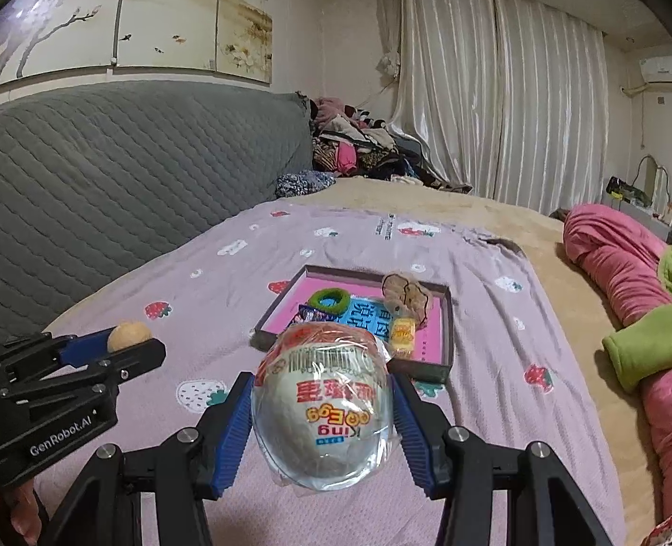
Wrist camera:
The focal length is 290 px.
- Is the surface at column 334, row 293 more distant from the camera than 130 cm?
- no
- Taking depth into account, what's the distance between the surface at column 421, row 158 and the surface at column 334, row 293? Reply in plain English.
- The segment joining the surface at column 421, row 158 and the surface at column 334, row 293 has a length of 234.4 cm.
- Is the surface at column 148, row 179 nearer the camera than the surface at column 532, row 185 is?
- yes
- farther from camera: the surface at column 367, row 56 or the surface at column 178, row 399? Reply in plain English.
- Of the surface at column 367, row 56 and the surface at column 178, row 399, the more distant from the viewpoint is the surface at column 367, row 56.
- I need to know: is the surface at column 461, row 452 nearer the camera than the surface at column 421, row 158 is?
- yes
